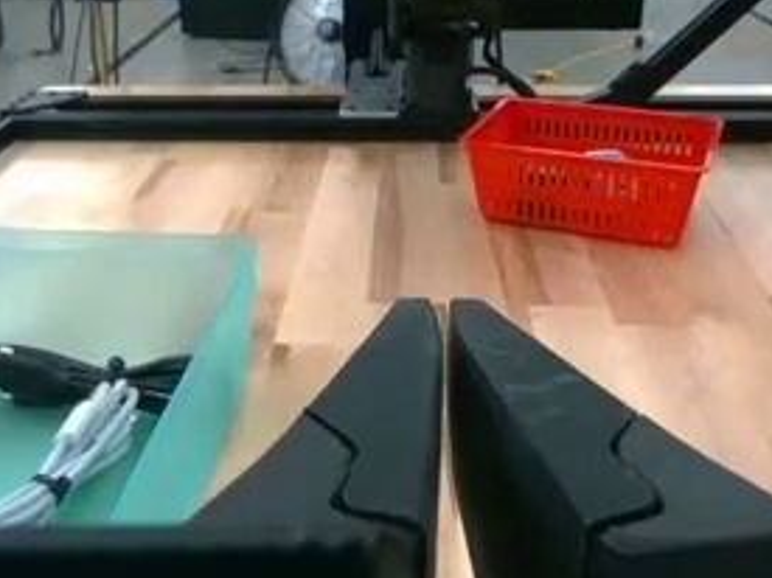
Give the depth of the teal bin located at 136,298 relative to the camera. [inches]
I'd say 20.0in.
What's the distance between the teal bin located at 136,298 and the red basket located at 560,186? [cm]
About 31.1cm.
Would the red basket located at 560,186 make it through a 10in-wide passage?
yes
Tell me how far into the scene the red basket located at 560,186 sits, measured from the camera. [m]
That's 0.653m.
